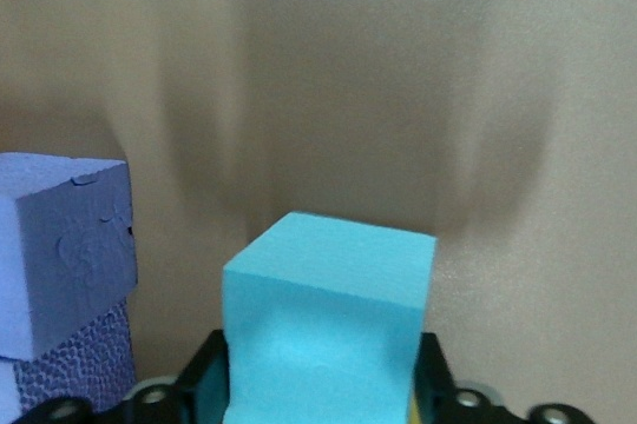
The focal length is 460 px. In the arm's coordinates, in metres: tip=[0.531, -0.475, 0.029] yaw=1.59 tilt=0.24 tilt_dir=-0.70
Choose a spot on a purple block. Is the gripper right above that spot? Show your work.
Purple block: at (44, 262)
Going straight down, the gripper lands at: (324, 367)
Offset right in the picture ≈ -0.094 m
Offset up in the picture ≈ 0.043 m
Picture right, in the arm's axes = (cos(yaw), sin(yaw)) = (cos(1.59), sin(1.59)) = (-0.019, 1.000)
Picture up, in the arm's axes = (-sin(yaw), cos(yaw)) = (-1.000, -0.019)
Move = offset right * picture right + offset up * picture up = -0.094 * (-0.019, 1.000) + 0.043 * (-1.000, -0.019) = (-0.041, -0.095) m
Target = tip + move = (0.531, -0.475) + (-0.041, -0.095) = (0.490, -0.570) m
Length of the move = sqrt((-0.041)^2 + (-0.095)^2) = 0.103 m
Lined up (within 0.02 m)? 0.103 >= 0.02, so no
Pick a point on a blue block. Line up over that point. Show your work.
Blue block: at (326, 342)
Going straight down, the gripper lands at: (324, 367)
Offset right in the picture ≈ 0.008 m
Offset up in the picture ≈ 0.029 m
Picture right, in the arm's axes = (cos(yaw), sin(yaw)) = (cos(1.59), sin(1.59)) = (-0.019, 1.000)
Picture up, in the arm's axes = (-sin(yaw), cos(yaw)) = (-1.000, -0.019)
Move = offset right * picture right + offset up * picture up = 0.008 * (-0.019, 1.000) + 0.029 * (-1.000, -0.019) = (-0.029, 0.007) m
Target = tip + move = (0.531, -0.475) + (-0.029, 0.007) = (0.502, -0.468) m
Length of the move = sqrt((-0.029)^2 + 0.007^2) = 0.030 m
Lined up before moving (within 0.02 m)? 0.030 >= 0.02, so no
